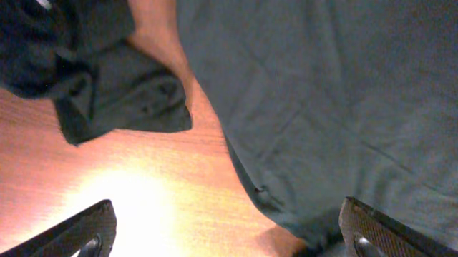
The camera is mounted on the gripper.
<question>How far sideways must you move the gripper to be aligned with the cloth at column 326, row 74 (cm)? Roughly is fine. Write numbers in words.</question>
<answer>right twelve centimetres</answer>
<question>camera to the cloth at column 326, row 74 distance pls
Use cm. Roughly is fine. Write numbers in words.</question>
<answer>thirty centimetres</answer>
